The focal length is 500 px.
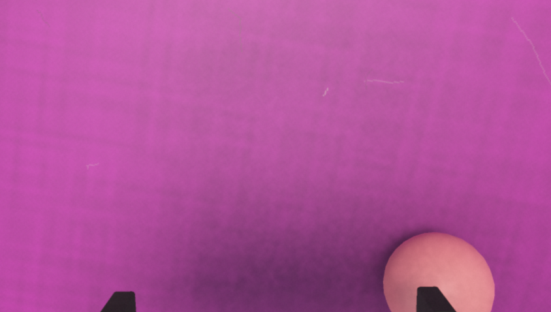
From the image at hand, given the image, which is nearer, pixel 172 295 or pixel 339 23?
pixel 339 23

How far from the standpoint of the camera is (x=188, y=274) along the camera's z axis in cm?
22.8

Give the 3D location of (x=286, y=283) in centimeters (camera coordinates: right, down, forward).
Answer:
(0.5, 5.8, 22.8)

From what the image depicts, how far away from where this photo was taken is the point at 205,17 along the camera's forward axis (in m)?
0.206

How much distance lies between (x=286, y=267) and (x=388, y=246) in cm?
4.7

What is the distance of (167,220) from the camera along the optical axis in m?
0.223

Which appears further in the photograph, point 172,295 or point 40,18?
point 172,295

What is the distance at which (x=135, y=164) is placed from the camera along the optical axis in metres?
0.219

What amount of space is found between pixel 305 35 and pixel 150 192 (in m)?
0.095

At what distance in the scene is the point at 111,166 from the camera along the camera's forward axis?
219mm

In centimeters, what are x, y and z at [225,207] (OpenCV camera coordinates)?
(-2.2, 2.3, 22.1)

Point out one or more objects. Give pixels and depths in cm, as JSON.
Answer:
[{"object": "ball", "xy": [440, 270], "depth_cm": 18.6}]

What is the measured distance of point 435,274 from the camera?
0.608 ft

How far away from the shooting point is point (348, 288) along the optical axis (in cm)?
22.8

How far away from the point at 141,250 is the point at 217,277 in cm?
3.6

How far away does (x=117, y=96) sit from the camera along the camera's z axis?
0.699ft

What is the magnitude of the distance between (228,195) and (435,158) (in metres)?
0.091

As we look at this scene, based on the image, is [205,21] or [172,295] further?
[172,295]
